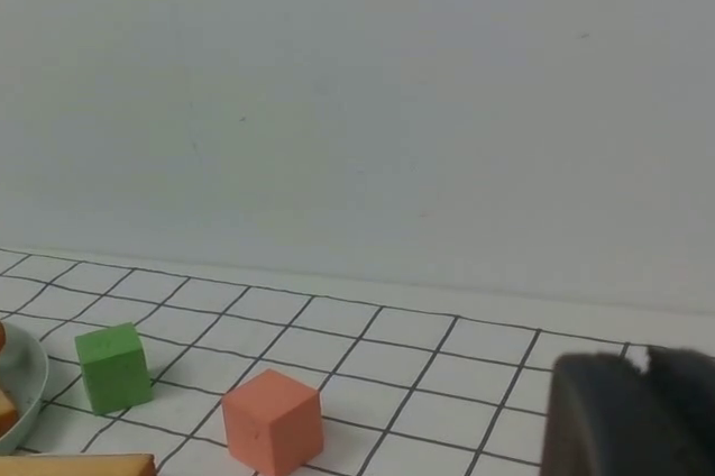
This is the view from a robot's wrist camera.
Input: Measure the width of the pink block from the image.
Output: approximately 56 millimeters
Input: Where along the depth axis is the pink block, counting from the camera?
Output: approximately 504 millimeters
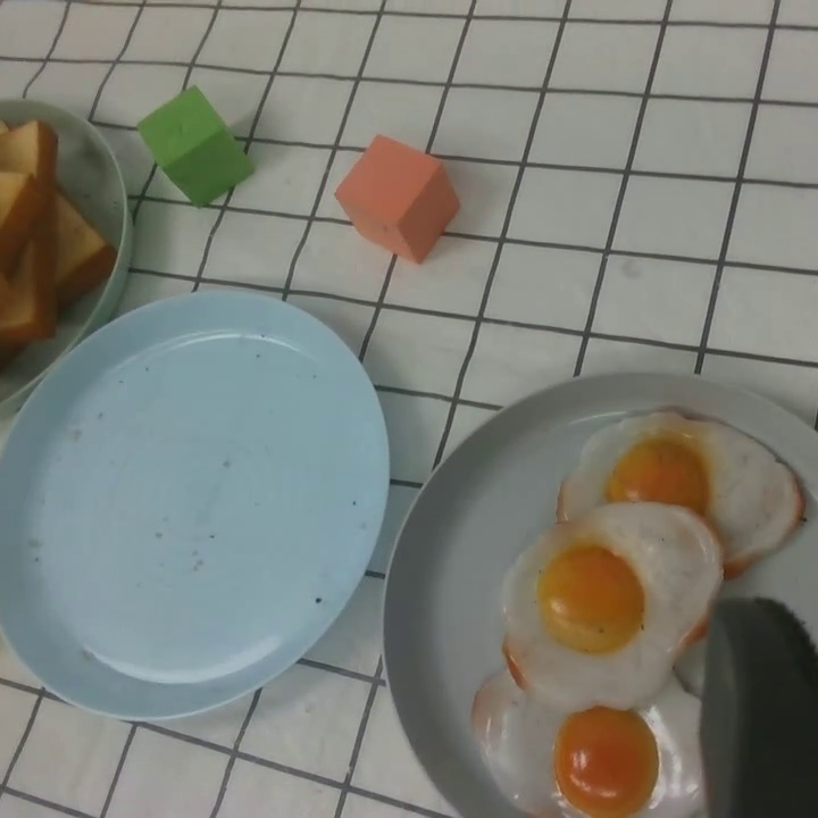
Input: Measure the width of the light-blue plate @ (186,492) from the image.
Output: approximately 187 millimeters
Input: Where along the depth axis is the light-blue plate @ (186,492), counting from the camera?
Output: approximately 458 millimeters
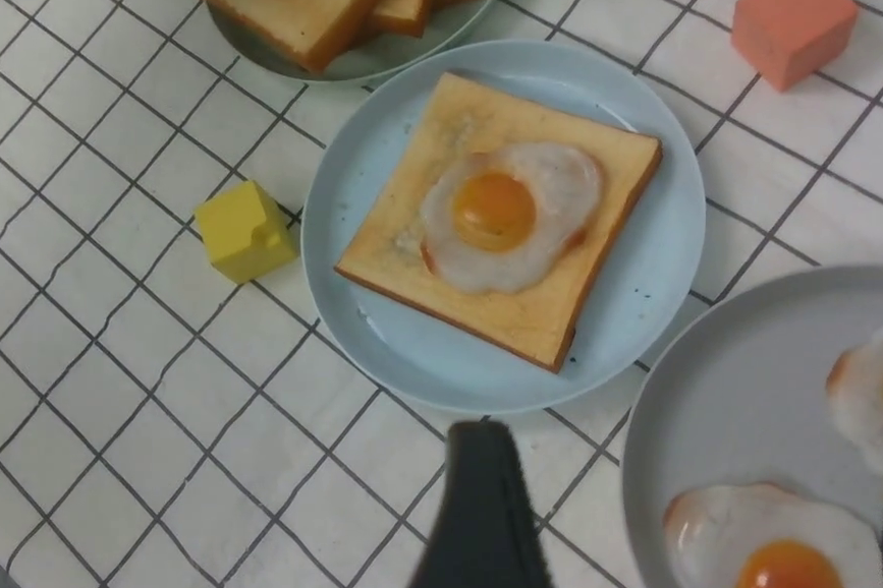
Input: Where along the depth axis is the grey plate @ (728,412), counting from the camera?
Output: approximately 391 millimeters
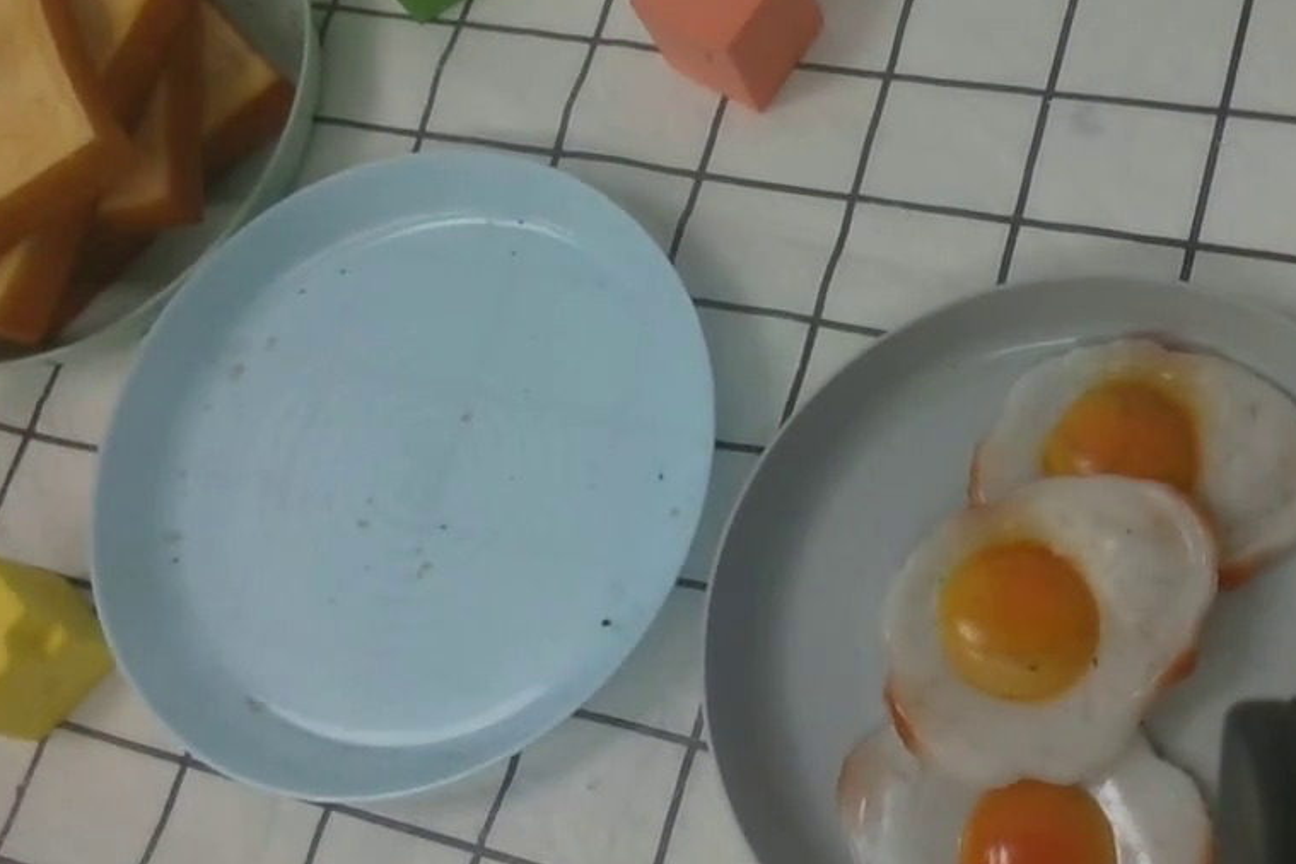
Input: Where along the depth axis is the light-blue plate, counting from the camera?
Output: approximately 452 millimeters
